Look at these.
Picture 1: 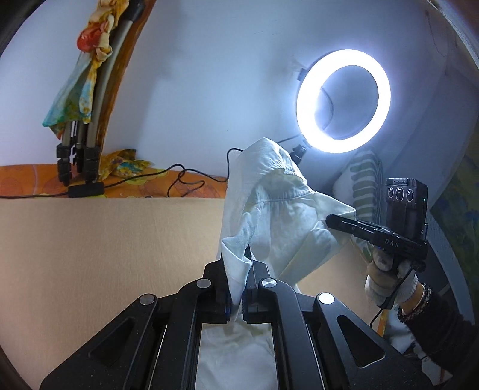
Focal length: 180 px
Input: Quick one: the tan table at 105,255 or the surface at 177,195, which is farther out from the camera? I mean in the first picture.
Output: The surface at 177,195, by depth.
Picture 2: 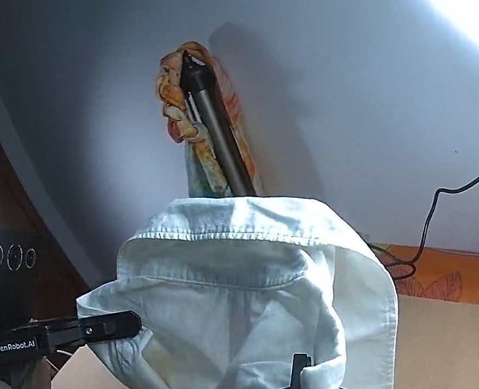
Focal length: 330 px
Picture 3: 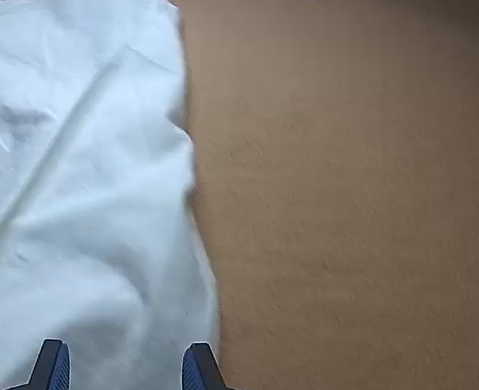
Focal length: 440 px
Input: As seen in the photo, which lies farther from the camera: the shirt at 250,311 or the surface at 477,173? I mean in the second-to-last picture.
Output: The surface at 477,173, by depth.
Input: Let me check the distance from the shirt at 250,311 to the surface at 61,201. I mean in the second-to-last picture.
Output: Somewhere around 61.1 inches.
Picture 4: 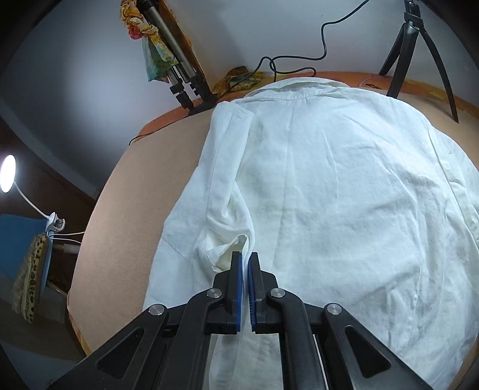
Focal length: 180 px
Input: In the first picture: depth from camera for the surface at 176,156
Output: 15.0 inches.
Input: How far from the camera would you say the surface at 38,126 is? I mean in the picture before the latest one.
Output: Somewhere near 8.4 inches.
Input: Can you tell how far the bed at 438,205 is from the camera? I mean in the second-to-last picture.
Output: It's 8.4 inches away.
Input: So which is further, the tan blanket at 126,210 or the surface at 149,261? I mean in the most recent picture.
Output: My answer is the tan blanket at 126,210.
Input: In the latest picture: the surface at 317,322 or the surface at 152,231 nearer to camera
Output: The surface at 317,322 is closest.
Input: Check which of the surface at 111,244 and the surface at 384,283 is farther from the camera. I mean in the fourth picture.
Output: The surface at 111,244 lies farther out.
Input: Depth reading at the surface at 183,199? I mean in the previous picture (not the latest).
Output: Estimated at 6.9 inches.
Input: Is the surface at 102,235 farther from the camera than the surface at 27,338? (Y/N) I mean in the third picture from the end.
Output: Y
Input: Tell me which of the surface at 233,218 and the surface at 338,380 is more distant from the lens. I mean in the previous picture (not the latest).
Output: The farther one is the surface at 233,218.
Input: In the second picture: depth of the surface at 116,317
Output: Maybe 7.8 inches.
